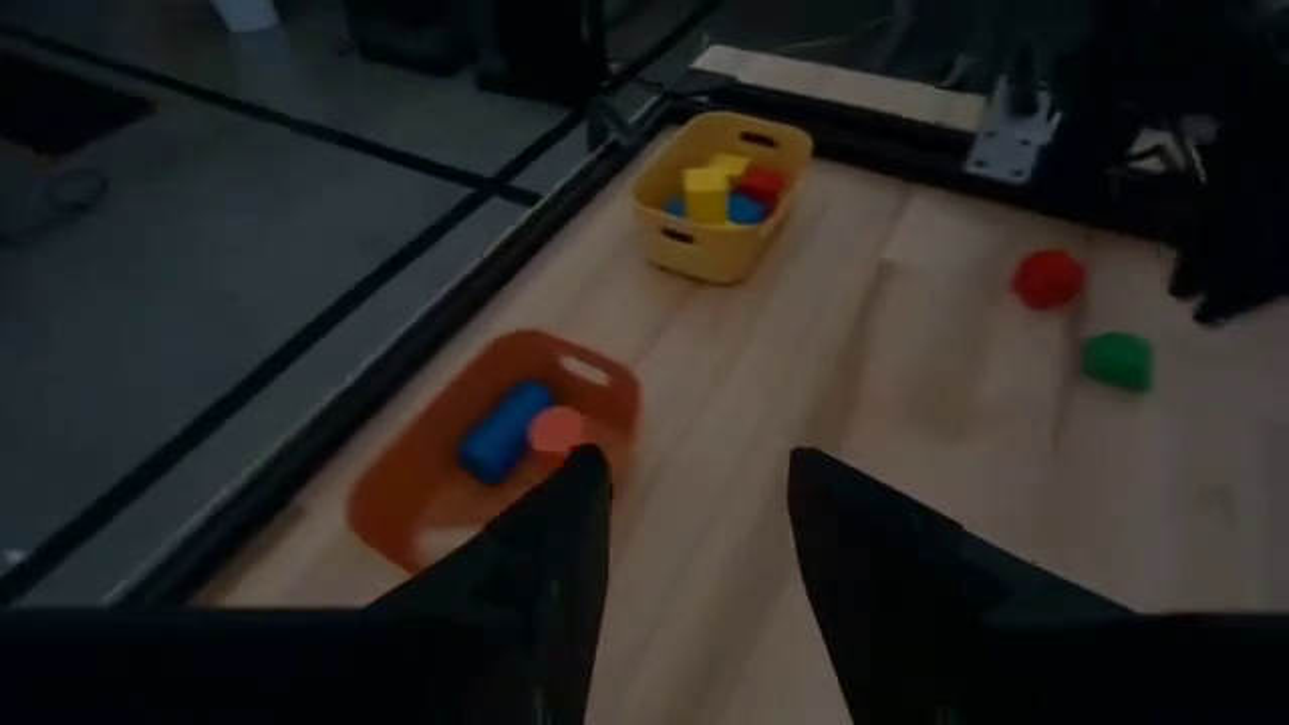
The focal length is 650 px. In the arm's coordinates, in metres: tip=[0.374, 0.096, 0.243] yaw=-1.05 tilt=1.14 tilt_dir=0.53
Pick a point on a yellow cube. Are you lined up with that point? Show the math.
Yellow cube: at (705, 180)
Spot straight below the gripper: below the image
Error right in the image: about 0.028 m
Error up in the image: about 0.377 m
Image right, in the arm's axes = (cos(yaw), sin(yaw)) = (cos(-1.05), sin(-1.05)) = (0.498, -0.867)
Image up, in the arm's axes = (-sin(yaw), cos(yaw)) = (0.867, 0.498)
Move = error right * image right + error up * image up = 0.028 * (0.498, -0.867) + 0.377 * (0.867, 0.498) = (0.341, 0.163) m
New position = tip + move = (0.374, 0.096) + (0.341, 0.163) = (0.715, 0.259) m
Distance to move = sqrt(0.341^2 + 0.163^2) = 0.378 m
Lined up (within 0.02 m)? 0.378 >= 0.02, so no
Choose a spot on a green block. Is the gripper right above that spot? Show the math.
Green block: at (1116, 351)
Spot straight below the gripper: below the image
Error right in the image: about 0.289 m
Error up in the image: about 0.243 m
Image right, in the arm's axes = (cos(yaw), sin(yaw)) = (cos(-1.05), sin(-1.05)) = (0.498, -0.867)
Image up, in the arm's axes = (-sin(yaw), cos(yaw)) = (0.867, 0.498)
Move = error right * image right + error up * image up = 0.289 * (0.498, -0.867) + 0.243 * (0.867, 0.498) = (0.355, -0.130) m
New position = tip + move = (0.374, 0.096) + (0.355, -0.130) = (0.729, -0.034) m
Distance to move = sqrt(0.355^2 + (-0.130)^2) = 0.378 m
Lined up (within 0.02 m)? 0.378 >= 0.02, so no
